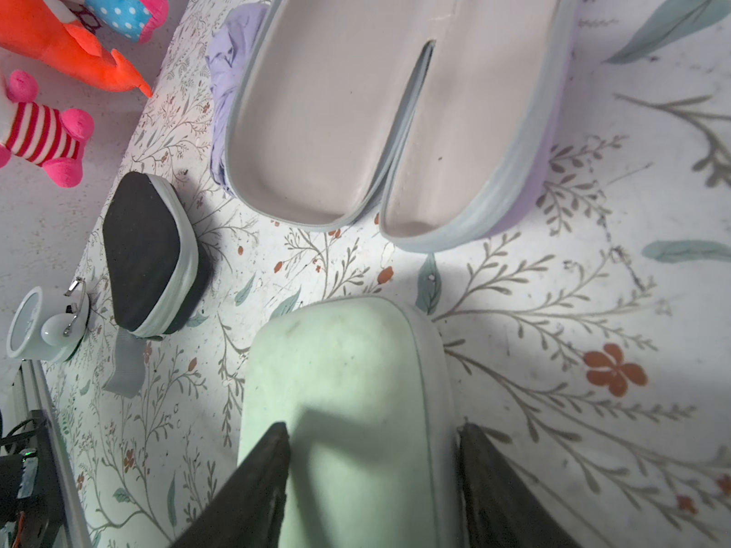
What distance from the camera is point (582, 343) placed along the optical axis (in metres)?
0.098

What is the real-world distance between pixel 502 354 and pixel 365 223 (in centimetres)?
9.1

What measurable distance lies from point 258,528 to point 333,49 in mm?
207

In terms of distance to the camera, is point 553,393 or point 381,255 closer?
point 553,393

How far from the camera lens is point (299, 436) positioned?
102mm

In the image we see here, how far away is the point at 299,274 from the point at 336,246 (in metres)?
0.031

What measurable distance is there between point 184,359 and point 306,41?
8.72 inches

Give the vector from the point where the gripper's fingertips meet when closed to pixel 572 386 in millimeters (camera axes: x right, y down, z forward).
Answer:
(63, -16, 0)

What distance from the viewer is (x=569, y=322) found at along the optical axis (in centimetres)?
10.1

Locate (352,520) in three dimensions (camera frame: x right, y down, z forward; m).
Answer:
(-0.003, 0.064, 0.086)

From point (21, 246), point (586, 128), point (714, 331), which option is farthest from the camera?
point (21, 246)

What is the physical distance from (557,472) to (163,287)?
24.7cm

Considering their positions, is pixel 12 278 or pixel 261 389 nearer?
pixel 261 389

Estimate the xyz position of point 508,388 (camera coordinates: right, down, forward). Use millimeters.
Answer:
(50, 38, 107)

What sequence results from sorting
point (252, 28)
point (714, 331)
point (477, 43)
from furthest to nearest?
point (252, 28) → point (477, 43) → point (714, 331)

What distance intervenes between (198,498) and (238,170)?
0.182 meters

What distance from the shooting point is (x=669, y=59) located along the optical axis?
10.2cm

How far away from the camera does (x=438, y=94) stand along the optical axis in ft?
0.504

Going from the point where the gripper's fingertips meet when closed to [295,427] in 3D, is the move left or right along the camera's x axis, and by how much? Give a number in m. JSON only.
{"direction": "left", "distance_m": 0.027}

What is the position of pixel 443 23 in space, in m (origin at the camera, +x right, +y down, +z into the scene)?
(0.043, -0.128, 0.163)

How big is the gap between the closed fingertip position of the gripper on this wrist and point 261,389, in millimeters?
48

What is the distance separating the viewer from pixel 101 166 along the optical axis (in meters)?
0.557

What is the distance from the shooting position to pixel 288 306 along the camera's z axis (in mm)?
185

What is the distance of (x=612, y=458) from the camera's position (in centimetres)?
8.7

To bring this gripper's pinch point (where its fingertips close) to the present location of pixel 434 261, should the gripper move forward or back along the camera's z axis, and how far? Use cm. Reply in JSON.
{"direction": "forward", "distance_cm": 4.0}

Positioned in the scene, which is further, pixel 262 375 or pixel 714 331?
pixel 262 375

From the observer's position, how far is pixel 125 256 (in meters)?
0.260
